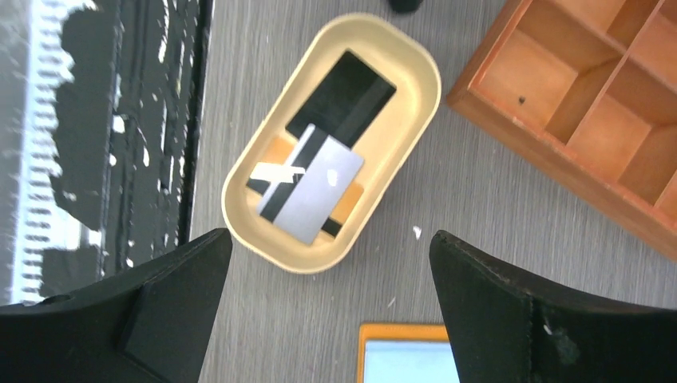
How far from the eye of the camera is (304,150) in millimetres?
283

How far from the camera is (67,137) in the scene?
274 millimetres

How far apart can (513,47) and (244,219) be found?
26.9cm

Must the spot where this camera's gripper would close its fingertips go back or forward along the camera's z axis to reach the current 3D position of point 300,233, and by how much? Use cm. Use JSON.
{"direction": "forward", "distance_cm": 13.6}

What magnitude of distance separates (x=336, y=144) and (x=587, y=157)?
0.729ft

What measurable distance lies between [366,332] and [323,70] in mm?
223

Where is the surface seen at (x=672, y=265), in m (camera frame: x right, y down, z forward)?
(0.308, 0.063, 0.312)

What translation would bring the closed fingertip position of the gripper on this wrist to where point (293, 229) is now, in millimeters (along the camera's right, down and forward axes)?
(-31, 10, 135)

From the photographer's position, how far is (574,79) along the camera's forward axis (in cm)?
29.7

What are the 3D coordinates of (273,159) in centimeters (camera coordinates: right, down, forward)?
(-5.0, -3.0, 28.2)

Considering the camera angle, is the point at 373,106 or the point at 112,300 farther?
the point at 373,106

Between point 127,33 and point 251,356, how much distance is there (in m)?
0.286

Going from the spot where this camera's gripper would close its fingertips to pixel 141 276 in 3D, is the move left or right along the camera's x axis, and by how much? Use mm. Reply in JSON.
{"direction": "left", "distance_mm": 49}

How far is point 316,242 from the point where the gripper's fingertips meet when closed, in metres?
0.139

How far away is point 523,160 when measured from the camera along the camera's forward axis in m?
0.301

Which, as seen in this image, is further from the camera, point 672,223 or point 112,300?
point 672,223

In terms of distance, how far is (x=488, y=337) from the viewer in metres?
0.094

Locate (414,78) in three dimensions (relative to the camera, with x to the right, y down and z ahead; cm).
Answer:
(6.6, -9.6, 28.1)

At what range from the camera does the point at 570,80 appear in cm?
29.7

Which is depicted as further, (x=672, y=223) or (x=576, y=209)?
(x=576, y=209)

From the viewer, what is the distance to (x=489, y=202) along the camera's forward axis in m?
0.301

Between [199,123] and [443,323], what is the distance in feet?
0.896

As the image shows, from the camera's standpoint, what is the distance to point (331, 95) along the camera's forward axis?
283 mm

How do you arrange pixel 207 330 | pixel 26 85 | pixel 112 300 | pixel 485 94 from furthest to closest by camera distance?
pixel 26 85 → pixel 485 94 → pixel 207 330 → pixel 112 300

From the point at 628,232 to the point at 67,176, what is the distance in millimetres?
485

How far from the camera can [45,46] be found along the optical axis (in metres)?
0.271

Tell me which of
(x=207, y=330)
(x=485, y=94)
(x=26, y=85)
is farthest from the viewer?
(x=26, y=85)
